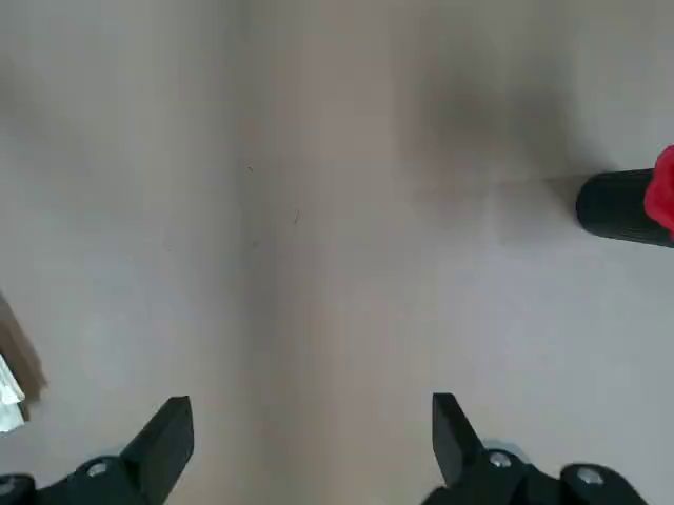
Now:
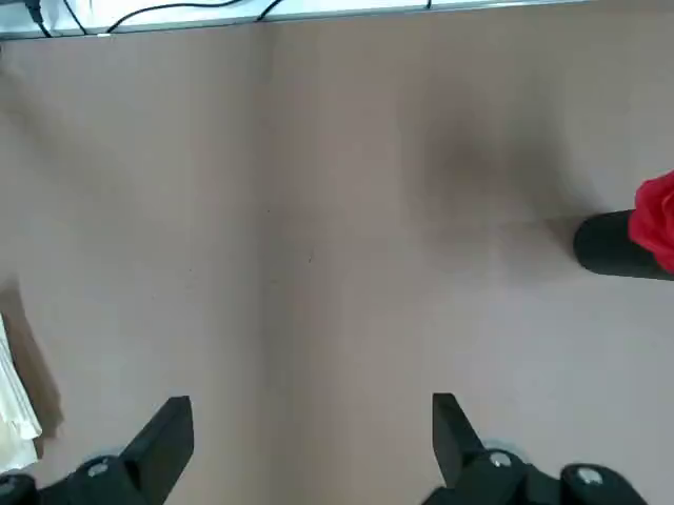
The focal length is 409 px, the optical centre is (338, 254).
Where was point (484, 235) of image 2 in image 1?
[482, 195]
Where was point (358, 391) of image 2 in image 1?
[346, 356]
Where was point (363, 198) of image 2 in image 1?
[353, 154]
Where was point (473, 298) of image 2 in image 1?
[467, 262]
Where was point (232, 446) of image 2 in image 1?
[219, 409]
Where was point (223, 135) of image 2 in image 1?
[197, 82]
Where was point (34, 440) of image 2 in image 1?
[18, 404]
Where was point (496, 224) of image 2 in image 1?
[495, 184]
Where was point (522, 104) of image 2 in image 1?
[531, 48]
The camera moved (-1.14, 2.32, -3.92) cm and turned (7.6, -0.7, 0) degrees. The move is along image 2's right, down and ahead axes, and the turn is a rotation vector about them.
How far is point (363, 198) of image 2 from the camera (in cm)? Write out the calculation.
Match in image 1: (353, 154)
Lens distortion: small
Without the rotation = (353, 154) rotated by (-7.6, 0.7, 0) degrees = (358, 210)
Disparity in y = 210 − 198 = 12 px
Pixels from centre = 210 − 254 = -44 px
Depth = (focal length × move down − pixels from centre × move ahead) / disparity = (409 × 2.32 − (-44) × (-3.92)) / 12 = (948.88 − 172.48) / 12 = 776.4 / 12 = 64.7 cm
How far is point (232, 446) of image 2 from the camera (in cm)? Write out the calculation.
Match in image 1: (219, 409)
Lens distortion: small
Without the rotation = (219, 409) rotated by (-7.6, 0.7, 0) degrees = (217, 474)
Disparity in y = 474 − 446 = 28 px
Pixels from centre = 474 − 254 = 220 px
Depth = (focal length × move down − pixels from centre × move ahead) / disparity = (409 × 2.32 − 220 × (-3.92)) / 28 = (948.88 − (-862.4)) / 28 = 1811.28 / 28 = 64.7 cm
